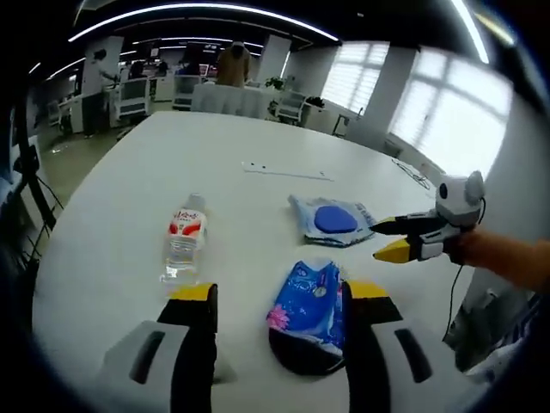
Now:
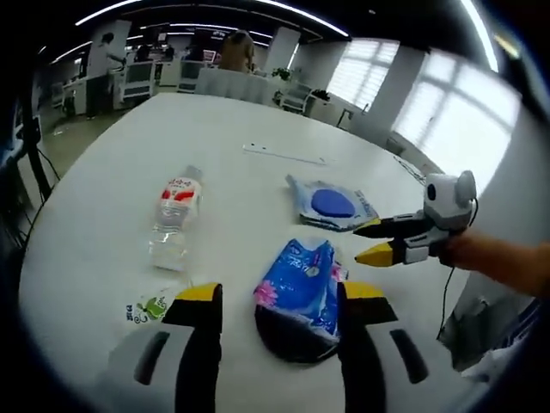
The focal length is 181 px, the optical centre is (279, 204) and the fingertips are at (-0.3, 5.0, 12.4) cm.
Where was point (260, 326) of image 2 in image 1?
[275, 349]
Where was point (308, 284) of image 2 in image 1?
[316, 305]
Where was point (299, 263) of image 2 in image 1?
[306, 285]
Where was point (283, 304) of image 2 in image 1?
[295, 327]
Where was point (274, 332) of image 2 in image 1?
[288, 353]
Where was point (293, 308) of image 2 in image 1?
[303, 329]
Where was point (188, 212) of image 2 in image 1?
[197, 245]
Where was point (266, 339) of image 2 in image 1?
[281, 360]
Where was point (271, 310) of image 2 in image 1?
[283, 333]
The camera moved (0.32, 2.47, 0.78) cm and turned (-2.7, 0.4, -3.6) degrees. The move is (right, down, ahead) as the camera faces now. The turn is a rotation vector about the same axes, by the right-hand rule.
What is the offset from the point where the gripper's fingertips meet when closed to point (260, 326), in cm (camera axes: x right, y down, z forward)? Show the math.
In image 1: (275, 349)
Lens distortion: too large to triangulate
Depth by eye ~ 15.9 cm
Right of the camera ~ -2.0 cm
Down from the camera ~ 12.8 cm
From the fingertips = (right, down, depth) - fingertips = (-2.0, 12.8, 15.9) - (-0.3, 5.0, 12.4) = (-1.7, 7.8, 3.5) cm
Between the fingers? no
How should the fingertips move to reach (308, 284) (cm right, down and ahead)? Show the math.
In image 1: (316, 305)
Lens distortion: too large to triangulate
Depth by eye ~ 19.3 cm
Right of the camera ~ 3.2 cm
Down from the camera ~ 9.2 cm
From the fingertips = (right, down, depth) - fingertips = (3.2, 9.2, 19.3) - (-0.3, 5.0, 12.4) = (3.5, 4.2, 6.9) cm
Between the fingers? no
